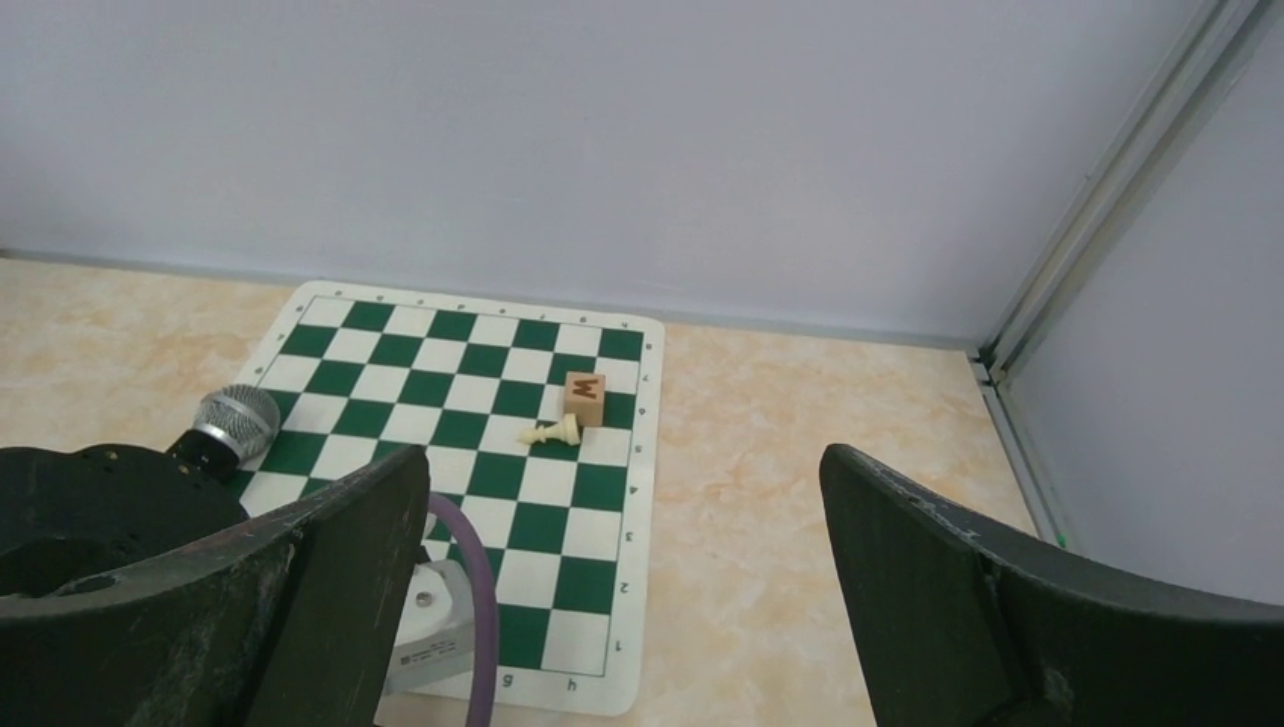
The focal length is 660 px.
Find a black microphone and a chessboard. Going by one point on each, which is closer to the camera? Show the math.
Black microphone: pixel (233, 430), depth ~ 43.4 cm
Chessboard: pixel (389, 370), depth ~ 53.3 cm
Compare the depths: 43.4 < 53.3
Closer to the camera: black microphone
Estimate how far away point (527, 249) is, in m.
0.59
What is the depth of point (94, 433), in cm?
46.9
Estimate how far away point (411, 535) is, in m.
0.13
